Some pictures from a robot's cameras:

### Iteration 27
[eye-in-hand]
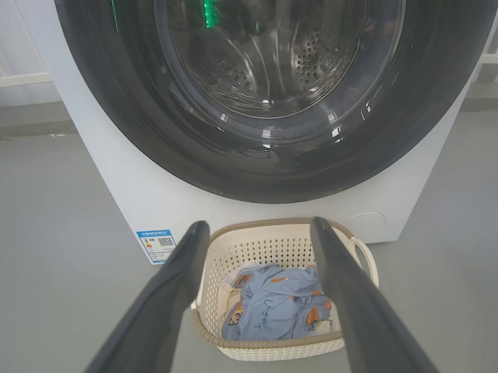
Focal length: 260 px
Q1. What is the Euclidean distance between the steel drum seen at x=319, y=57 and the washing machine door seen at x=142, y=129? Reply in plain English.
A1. The direct distance between the steel drum seen at x=319, y=57 and the washing machine door seen at x=142, y=129 works out to 0.276 metres.

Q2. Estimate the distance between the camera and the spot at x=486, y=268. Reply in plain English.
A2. The z-distance from the camera to the spot at x=486, y=268 is 0.538 metres.

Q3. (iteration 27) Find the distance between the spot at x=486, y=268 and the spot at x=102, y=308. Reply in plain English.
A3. The vector from the spot at x=486, y=268 to the spot at x=102, y=308 has a length of 0.843 metres.


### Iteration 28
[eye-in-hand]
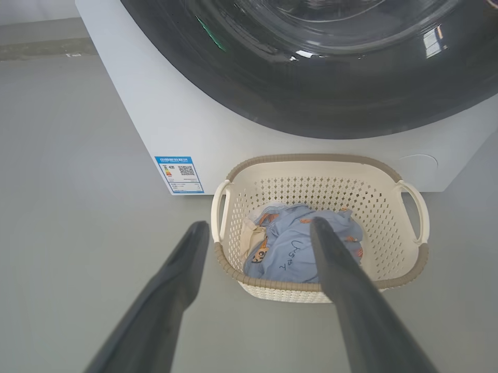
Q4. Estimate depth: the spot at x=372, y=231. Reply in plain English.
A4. The depth of the spot at x=372, y=231 is 0.448 metres.

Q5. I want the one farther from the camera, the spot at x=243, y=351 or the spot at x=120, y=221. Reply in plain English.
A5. When the spot at x=243, y=351 and the spot at x=120, y=221 are compared by camera distance, the farther is the spot at x=120, y=221.

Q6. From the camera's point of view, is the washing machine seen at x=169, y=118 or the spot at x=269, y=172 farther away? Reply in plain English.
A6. Looking at the spot at x=269, y=172 and the washing machine seen at x=169, y=118, the one further back is the spot at x=269, y=172.

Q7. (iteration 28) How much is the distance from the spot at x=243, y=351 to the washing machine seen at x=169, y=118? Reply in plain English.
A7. The distance of the spot at x=243, y=351 from the washing machine seen at x=169, y=118 is about 0.369 metres.

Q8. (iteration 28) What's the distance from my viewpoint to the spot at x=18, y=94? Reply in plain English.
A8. From the look of it, the spot at x=18, y=94 is 0.937 metres from the camera.


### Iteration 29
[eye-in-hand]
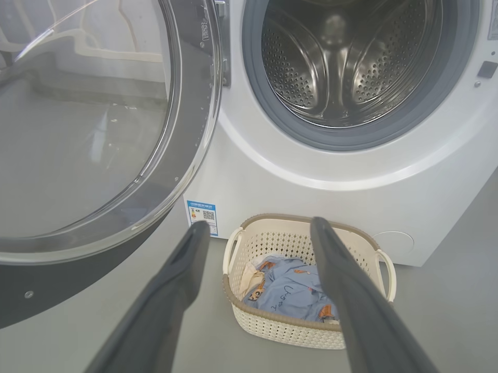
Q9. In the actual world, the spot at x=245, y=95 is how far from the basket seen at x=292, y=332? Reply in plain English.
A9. The distance of the spot at x=245, y=95 from the basket seen at x=292, y=332 is about 0.390 metres.

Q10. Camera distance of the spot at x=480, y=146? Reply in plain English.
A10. Along the camera's viewing axis, the spot at x=480, y=146 is 0.388 metres out.


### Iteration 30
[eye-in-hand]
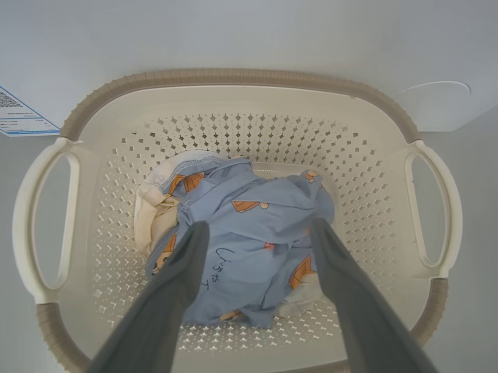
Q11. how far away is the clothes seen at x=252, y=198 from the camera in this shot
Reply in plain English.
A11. The estimated depth of the clothes seen at x=252, y=198 from the camera is 0.244 metres.

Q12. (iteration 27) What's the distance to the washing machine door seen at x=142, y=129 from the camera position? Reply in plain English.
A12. The range from the camera to the washing machine door seen at x=142, y=129 is 0.348 metres.

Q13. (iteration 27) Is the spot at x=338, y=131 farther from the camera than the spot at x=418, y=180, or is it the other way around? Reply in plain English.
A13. In terms of distance to the camera, between the spot at x=338, y=131 and the spot at x=418, y=180 the larger belongs to the spot at x=418, y=180.

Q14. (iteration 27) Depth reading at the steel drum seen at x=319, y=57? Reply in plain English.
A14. Along the camera's viewing axis, the steel drum seen at x=319, y=57 is 0.377 metres out.

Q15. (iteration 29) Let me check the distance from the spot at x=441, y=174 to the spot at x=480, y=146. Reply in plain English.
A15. The actual distance between the spot at x=441, y=174 and the spot at x=480, y=146 is close to 0.072 metres.

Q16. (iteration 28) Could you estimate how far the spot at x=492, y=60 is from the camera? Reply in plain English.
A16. The z-distance from the camera to the spot at x=492, y=60 is 0.249 metres.

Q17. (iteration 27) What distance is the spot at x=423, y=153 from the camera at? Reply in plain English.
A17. The distance from the camera to the spot at x=423, y=153 comes out to 0.433 metres.

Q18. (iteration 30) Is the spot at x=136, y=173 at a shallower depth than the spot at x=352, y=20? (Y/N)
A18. N

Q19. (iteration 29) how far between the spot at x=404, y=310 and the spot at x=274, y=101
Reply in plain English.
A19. The direct distance between the spot at x=404, y=310 and the spot at x=274, y=101 works out to 0.511 metres.

